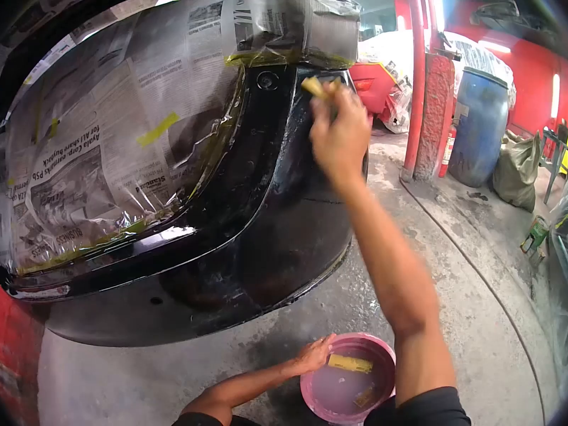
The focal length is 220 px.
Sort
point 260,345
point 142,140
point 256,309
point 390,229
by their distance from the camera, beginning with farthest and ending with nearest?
point 260,345, point 256,309, point 142,140, point 390,229

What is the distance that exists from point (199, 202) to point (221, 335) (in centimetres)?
72.5

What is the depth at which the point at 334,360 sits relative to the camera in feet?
1.803

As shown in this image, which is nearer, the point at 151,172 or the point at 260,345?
the point at 151,172

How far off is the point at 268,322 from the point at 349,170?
30.53 inches

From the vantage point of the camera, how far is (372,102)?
1.931 meters

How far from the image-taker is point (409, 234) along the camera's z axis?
1158mm

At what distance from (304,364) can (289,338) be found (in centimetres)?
32.1

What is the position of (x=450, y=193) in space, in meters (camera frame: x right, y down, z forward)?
(1.296, -0.163, 1.335)

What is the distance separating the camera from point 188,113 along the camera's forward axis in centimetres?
27.6

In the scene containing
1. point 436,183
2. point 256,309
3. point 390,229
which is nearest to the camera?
point 390,229

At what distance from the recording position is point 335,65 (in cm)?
29.3

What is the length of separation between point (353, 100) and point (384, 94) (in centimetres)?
228.6

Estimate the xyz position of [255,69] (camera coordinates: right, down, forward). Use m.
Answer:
(-0.045, -0.232, 0.295)

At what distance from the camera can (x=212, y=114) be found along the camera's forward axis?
11.53 inches

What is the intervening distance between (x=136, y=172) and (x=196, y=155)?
0.329 ft

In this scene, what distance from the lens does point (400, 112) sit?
2.208 meters

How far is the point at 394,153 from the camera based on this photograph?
1904 millimetres

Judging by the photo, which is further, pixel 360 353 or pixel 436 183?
pixel 436 183

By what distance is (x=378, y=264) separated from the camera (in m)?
0.245

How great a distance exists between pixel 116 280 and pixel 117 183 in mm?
155

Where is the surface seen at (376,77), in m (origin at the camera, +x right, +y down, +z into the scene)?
(0.966, -1.430, 1.809)
